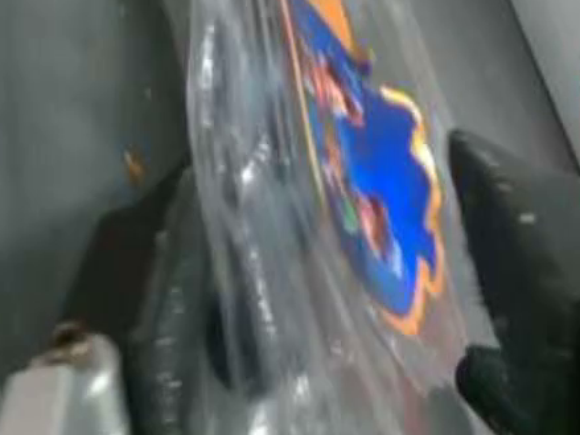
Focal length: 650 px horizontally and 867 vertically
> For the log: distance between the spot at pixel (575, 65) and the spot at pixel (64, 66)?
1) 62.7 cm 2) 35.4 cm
2
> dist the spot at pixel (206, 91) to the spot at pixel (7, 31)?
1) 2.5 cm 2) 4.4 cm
2
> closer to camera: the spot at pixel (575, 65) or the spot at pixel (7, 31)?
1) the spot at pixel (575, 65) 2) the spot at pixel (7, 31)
2
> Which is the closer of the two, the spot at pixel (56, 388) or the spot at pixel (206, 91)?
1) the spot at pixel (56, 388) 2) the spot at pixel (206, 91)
1
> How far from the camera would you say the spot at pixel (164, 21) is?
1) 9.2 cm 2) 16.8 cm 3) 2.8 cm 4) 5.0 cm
2
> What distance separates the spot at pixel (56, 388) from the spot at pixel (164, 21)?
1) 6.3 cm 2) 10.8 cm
2
